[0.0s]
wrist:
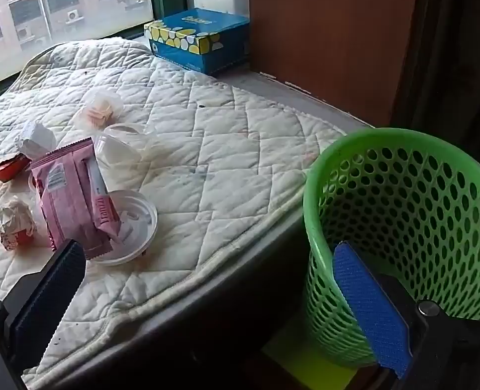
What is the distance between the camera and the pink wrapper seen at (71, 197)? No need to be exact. About 268 mm
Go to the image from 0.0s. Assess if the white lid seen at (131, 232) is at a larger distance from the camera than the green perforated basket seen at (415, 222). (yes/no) No
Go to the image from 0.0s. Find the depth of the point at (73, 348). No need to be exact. About 222 mm
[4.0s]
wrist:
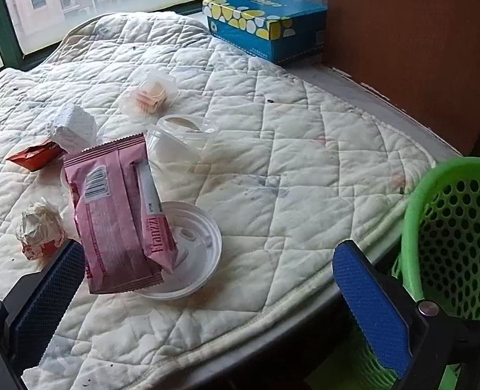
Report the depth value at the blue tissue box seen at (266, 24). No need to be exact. About 427 mm
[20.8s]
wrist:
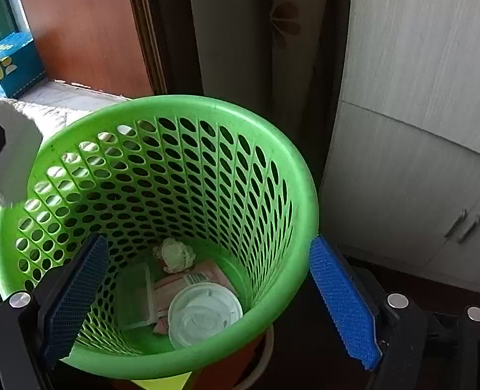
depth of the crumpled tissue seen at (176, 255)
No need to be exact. About 406 mm
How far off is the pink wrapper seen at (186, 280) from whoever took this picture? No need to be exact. About 412 mm
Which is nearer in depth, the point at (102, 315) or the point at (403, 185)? The point at (102, 315)
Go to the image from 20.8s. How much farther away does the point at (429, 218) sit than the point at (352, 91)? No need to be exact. About 118 mm
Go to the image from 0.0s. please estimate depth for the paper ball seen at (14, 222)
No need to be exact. About 262 mm
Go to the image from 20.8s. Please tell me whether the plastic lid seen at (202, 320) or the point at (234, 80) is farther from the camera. The point at (234, 80)
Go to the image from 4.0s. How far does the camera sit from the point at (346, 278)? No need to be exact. About 109 mm
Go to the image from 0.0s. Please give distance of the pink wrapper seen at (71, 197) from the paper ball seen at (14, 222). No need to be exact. About 80 mm
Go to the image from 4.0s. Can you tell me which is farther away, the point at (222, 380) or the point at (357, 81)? The point at (357, 81)
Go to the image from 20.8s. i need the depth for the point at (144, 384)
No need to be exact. About 336 mm
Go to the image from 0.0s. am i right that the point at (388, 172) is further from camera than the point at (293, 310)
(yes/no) No
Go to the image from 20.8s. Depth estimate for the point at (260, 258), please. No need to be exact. About 359 mm
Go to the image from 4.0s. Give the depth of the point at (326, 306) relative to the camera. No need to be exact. About 247 mm
